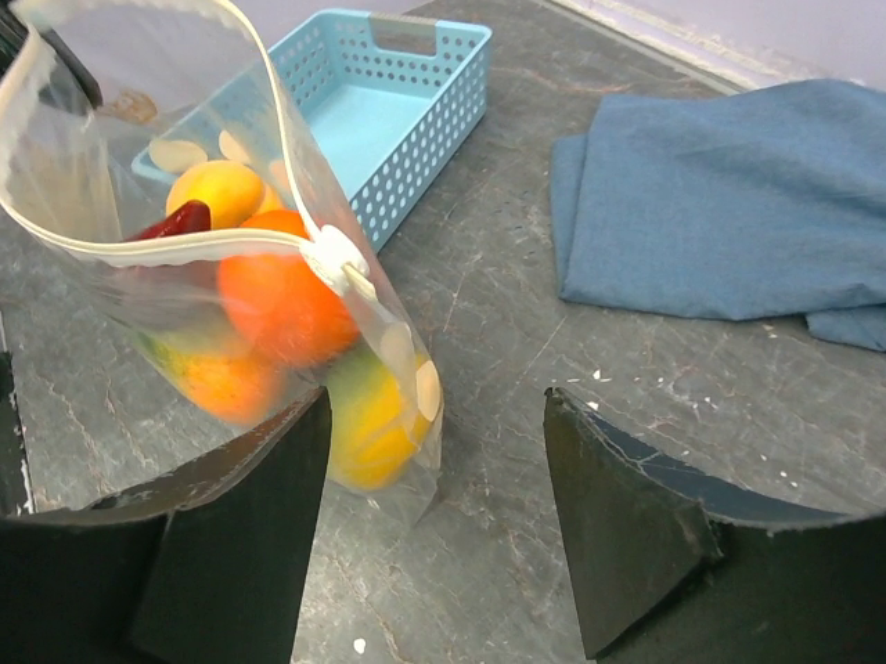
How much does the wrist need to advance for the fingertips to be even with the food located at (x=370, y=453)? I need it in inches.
Approx. 1.3 inches

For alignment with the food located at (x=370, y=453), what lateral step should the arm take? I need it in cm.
Left by 3.1 centimetres

